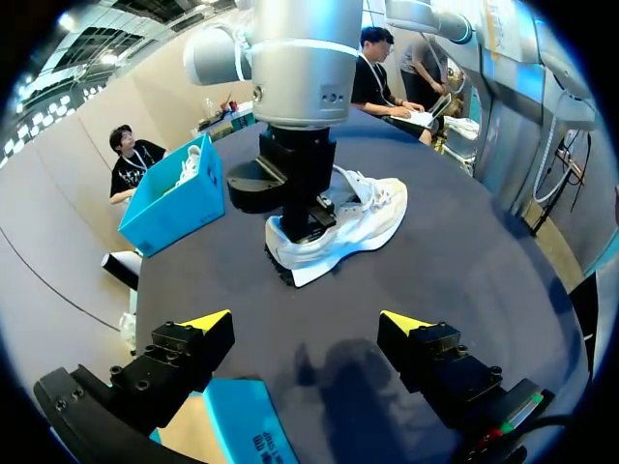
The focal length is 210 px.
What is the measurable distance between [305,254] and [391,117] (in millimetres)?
1190

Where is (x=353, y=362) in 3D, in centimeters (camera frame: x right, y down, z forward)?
(6.6, 18.1, 24.9)

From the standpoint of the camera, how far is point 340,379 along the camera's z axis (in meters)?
0.237

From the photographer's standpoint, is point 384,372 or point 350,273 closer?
point 384,372

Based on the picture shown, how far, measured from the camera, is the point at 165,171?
25.86 inches

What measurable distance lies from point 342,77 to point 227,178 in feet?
0.499

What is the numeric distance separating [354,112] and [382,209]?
0.675m

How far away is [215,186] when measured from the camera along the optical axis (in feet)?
1.698

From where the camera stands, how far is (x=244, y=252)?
417 mm

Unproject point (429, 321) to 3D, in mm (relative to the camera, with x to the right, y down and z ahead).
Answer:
(188, 130, 254)

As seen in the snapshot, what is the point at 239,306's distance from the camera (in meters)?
0.342

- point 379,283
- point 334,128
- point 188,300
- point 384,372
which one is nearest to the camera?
point 384,372

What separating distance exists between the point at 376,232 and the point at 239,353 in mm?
309

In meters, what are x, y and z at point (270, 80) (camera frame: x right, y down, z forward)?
(-0.030, -0.126, 0.128)

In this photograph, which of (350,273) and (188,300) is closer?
(350,273)

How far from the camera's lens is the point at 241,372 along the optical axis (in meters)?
0.266

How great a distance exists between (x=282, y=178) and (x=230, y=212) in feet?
1.182

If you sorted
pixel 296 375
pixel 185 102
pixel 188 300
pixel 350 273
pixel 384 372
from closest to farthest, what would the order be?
pixel 384 372
pixel 296 375
pixel 350 273
pixel 188 300
pixel 185 102

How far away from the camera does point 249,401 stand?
0.608 ft

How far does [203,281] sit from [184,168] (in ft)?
1.277

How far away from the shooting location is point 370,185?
12.69 inches

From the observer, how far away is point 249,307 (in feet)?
1.107
